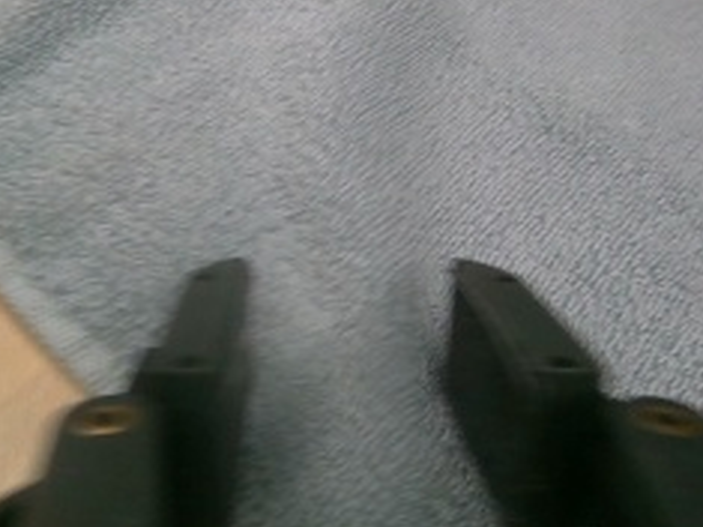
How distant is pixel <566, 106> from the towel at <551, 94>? The segment joining the towel at <551, 94> and pixel <566, 106> has a length of 5 mm.
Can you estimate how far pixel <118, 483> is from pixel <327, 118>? distance from pixel <327, 118> to pixel <118, 483> is roughly 92 mm
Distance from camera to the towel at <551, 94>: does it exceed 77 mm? Yes.
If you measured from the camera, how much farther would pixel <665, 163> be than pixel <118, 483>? The extra depth of pixel <665, 163> over pixel <118, 483> is 94 mm.
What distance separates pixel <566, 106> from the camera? The distance from the camera to pixel <566, 106> is 159 mm.
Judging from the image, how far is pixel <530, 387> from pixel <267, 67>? From pixel <530, 387> to pixel <267, 67> it is 96 mm.
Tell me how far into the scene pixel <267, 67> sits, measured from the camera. The distance from the camera to pixel <267, 67> comes out to 142 mm.
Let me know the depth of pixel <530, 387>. The distance from the camera to pixel <530, 387> comes out to 75 mm.
